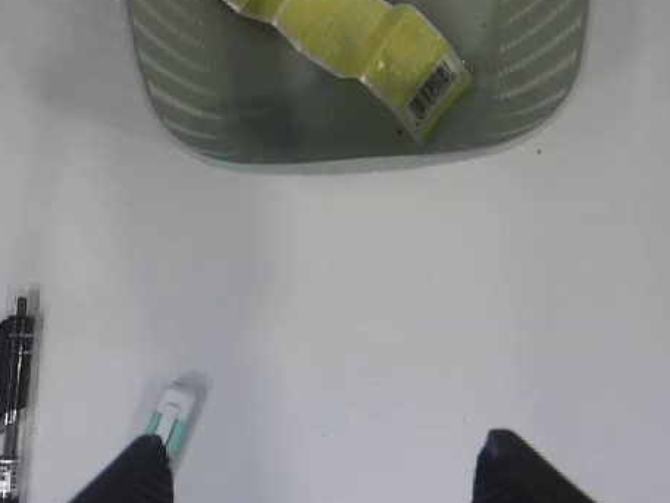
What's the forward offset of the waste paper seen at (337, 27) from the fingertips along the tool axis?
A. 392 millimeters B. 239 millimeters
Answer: B.
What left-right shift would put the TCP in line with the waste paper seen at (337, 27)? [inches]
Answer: right: 0.5 inches
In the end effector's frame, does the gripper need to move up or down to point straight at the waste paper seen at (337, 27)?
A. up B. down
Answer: A.
